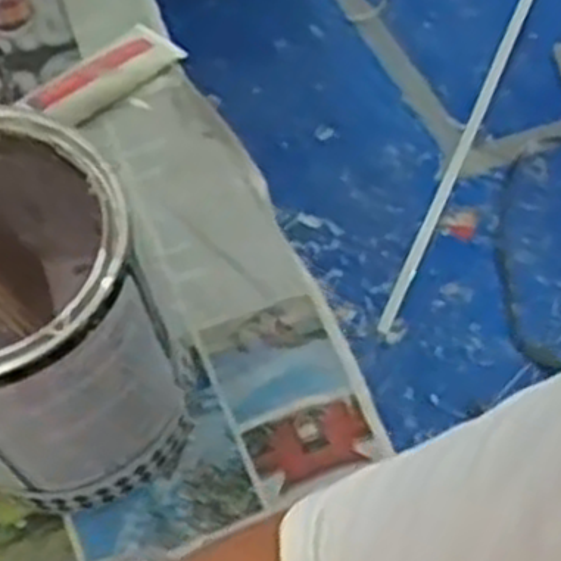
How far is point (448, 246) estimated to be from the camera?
1.853 metres

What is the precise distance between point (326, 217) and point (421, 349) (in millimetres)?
351

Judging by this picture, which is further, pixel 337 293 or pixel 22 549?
pixel 337 293

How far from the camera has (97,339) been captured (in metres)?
0.566

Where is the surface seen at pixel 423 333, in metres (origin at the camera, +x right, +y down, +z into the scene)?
(0.237, 0.088, 1.758)

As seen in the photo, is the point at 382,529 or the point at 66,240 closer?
the point at 382,529

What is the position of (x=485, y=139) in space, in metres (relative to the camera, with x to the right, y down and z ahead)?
(0.375, -0.256, 1.957)

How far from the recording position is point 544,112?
77.98 inches

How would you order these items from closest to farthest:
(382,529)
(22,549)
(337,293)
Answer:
1. (382,529)
2. (22,549)
3. (337,293)

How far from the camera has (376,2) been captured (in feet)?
7.121

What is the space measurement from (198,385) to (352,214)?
1239mm

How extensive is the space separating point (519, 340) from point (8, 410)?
1272 mm

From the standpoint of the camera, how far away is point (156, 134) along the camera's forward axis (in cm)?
86.2

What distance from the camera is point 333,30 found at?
2.113 m

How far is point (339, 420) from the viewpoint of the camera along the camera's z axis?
0.723 m

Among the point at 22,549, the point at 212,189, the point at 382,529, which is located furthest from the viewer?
the point at 212,189

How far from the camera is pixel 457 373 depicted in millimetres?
1677

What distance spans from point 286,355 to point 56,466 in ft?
0.602

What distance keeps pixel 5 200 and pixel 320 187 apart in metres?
1.341

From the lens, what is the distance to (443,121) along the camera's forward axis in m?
2.006

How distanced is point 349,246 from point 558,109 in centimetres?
48.5

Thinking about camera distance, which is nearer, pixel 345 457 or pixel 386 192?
pixel 345 457

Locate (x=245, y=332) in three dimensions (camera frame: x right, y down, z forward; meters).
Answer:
(-0.024, 0.037, 0.762)
